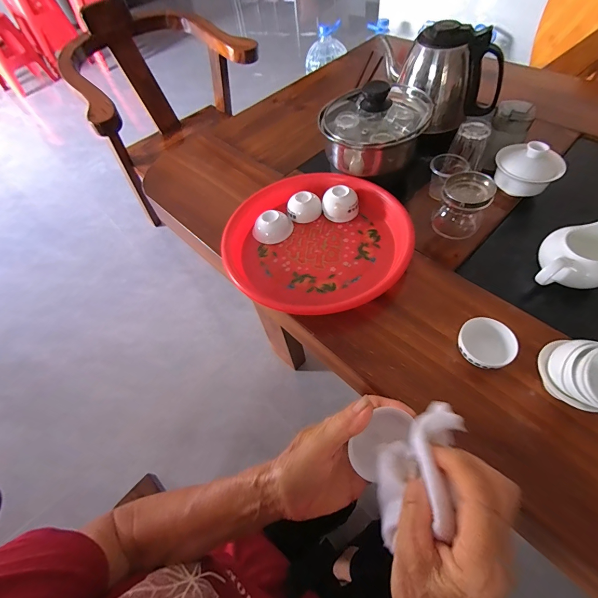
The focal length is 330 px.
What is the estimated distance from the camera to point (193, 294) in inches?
53.29

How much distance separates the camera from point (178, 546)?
294mm

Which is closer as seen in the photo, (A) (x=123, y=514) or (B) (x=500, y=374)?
(A) (x=123, y=514)

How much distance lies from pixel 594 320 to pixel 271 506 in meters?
0.41

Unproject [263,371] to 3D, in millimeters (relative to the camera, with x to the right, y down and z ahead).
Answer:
(-123, 254, 1144)

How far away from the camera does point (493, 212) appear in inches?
18.61

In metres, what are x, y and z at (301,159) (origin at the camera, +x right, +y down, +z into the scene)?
(0.005, -0.257, 0.600)

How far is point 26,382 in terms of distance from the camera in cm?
119.8

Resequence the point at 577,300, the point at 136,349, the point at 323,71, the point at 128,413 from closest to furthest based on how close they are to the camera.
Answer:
the point at 577,300
the point at 323,71
the point at 128,413
the point at 136,349

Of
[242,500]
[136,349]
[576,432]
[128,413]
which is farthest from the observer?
[136,349]

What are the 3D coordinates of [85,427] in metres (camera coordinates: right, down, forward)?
(-0.700, 0.421, 1.067)

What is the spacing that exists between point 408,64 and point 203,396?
1.07 m

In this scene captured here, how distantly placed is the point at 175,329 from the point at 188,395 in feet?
0.89

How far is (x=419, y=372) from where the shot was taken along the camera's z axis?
1.160 feet

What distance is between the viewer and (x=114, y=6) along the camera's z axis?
3.717 ft

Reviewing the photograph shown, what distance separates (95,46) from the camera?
1.19 m

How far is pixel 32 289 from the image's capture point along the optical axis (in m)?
1.58

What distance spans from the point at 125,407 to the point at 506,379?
114.9 centimetres

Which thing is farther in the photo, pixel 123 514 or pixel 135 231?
pixel 135 231

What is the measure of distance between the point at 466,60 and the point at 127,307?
1.35m

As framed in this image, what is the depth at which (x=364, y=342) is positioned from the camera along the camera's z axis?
1.250ft

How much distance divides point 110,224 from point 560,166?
6.092 ft

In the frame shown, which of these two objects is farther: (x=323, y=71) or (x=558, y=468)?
(x=323, y=71)
